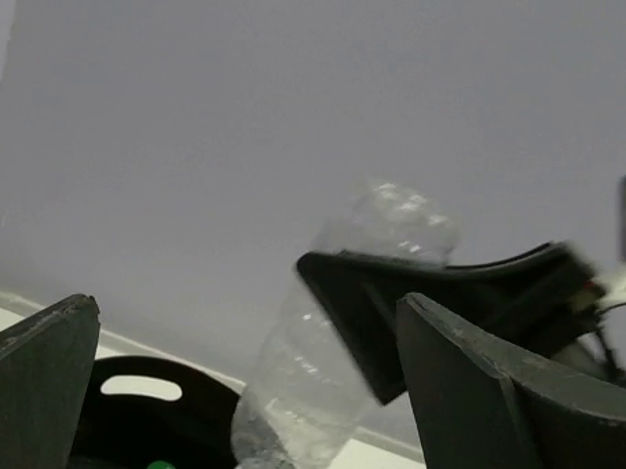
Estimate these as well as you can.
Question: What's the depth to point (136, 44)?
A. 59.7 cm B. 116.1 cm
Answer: A

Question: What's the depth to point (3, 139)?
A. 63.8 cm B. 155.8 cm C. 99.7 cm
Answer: A

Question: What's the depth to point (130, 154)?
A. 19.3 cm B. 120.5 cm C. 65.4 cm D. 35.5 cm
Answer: C

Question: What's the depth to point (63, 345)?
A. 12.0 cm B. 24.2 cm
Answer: A

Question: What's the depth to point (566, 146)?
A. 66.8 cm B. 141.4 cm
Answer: A

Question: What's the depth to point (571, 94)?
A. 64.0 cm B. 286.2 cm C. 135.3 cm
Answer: A

